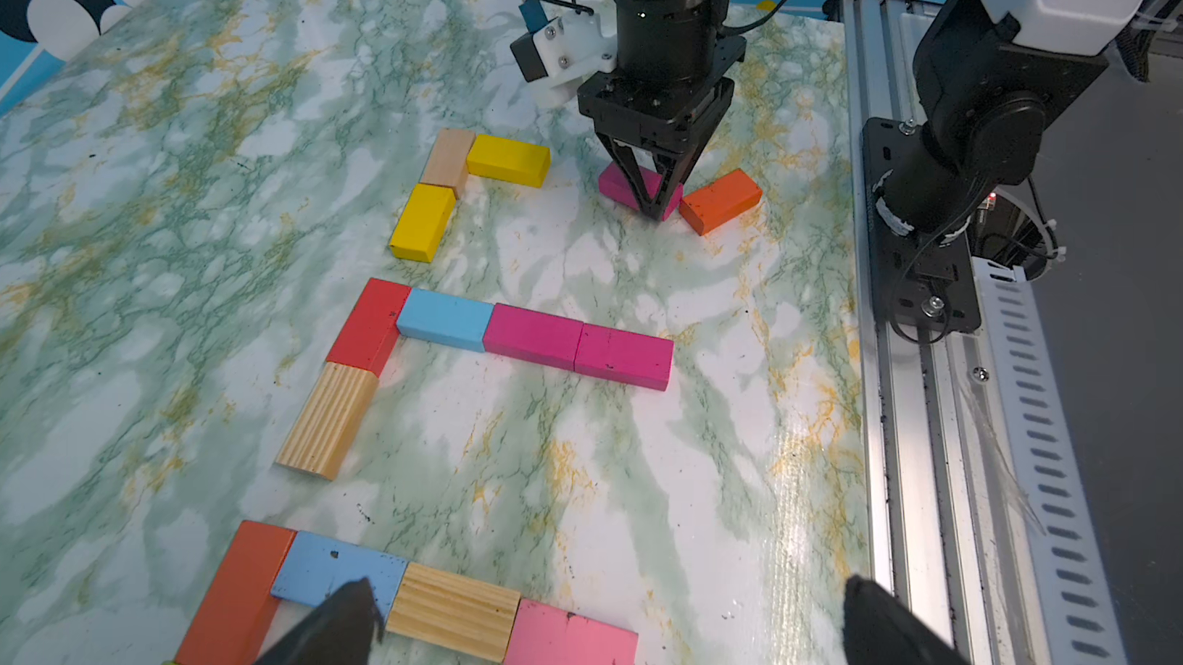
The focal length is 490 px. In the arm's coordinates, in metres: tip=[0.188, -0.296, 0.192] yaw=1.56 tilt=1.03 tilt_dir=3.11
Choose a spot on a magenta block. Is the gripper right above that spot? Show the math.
Magenta block: pixel (569, 652)
Where the gripper would land: (588, 637)
Gap right in the picture ≈ -0.009 m
Gap up in the picture ≈ -0.006 m
Picture right, in the arm's axes = (cos(yaw), sin(yaw)) = (cos(1.56), sin(1.56)) = (0.011, 1.000)
Picture up, in the arm's axes = (-sin(yaw), cos(yaw)) = (-1.000, 0.011)
Move = gap right × picture right + gap up × picture up = -0.009 × (0.011, 1.000) + (-0.006) × (-1.000, 0.011) = (0.006, -0.009) m
Target = tip + move = (0.188, -0.296) + (0.006, -0.009) = (0.194, -0.305) m
Length of the move = √(0.006² + (-0.009)²) = 0.011 m
Lined up (within 0.02 m)? 0.011 < 0.02, so yes
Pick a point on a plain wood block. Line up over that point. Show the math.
Plain wood block: pixel (453, 613)
Where the gripper would land: (588, 637)
Gap right in the picture ≈ -0.067 m
Gap up in the picture ≈ 0.009 m
Picture right, in the arm's axes = (cos(yaw), sin(yaw)) = (cos(1.56), sin(1.56)) = (0.011, 1.000)
Picture up, in the arm's axes = (-sin(yaw), cos(yaw)) = (-1.000, 0.011)
Move = gap right × picture right + gap up × picture up = -0.067 × (0.011, 1.000) + 0.009 × (-1.000, 0.011) = (-0.010, -0.067) m
Target = tip + move = (0.188, -0.296) + (-0.010, -0.067) = (0.178, -0.363) m
Length of the move = √((-0.010)² + (-0.067)²) = 0.068 m
Lined up before moving (within 0.02 m)? 0.068 ≥ 0.02, so no
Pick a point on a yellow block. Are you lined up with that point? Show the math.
Yellow block: pixel (501, 160)
Where the gripper would land: (588, 637)
Gap right in the picture ≈ -0.073 m
Gap up in the picture ≈ 0.306 m
Picture right, in the arm's axes = (cos(yaw), sin(yaw)) = (cos(1.56), sin(1.56)) = (0.011, 1.000)
Picture up, in the arm's axes = (-sin(yaw), cos(yaw)) = (-1.000, 0.011)
Move = gap right × picture right + gap up × picture up = -0.073 × (0.011, 1.000) + 0.306 × (-1.000, 0.011) = (-0.307, -0.070) m
Target = tip + move = (0.188, -0.296) + (-0.307, -0.070) = (-0.119, -0.366) m
Length of the move = √((-0.307)² + (-0.070)²) = 0.315 m
Lined up (within 0.02 m)? 0.315 ≥ 0.02, so no
